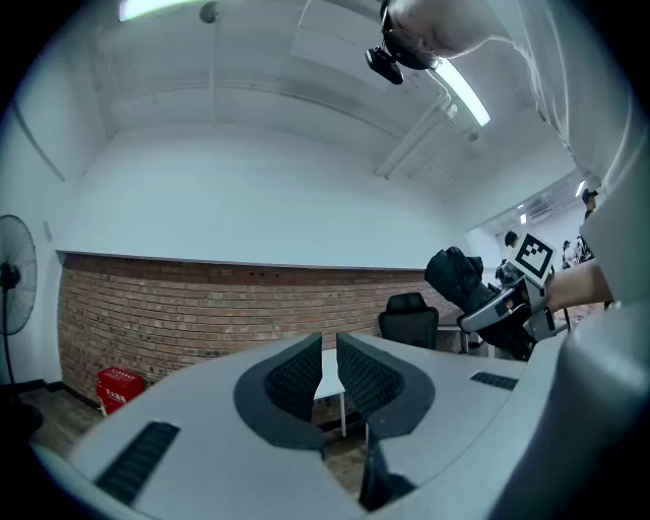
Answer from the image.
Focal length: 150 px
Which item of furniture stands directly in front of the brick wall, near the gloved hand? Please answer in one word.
Chair
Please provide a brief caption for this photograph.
Fisheye view of an office with a brick wall
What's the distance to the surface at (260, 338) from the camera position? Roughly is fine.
Close to 38 inches.
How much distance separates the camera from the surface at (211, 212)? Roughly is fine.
Its depth is about 38 inches.
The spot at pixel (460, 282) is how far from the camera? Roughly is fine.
Roughly 9 inches.
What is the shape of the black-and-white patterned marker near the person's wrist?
The marker is square.
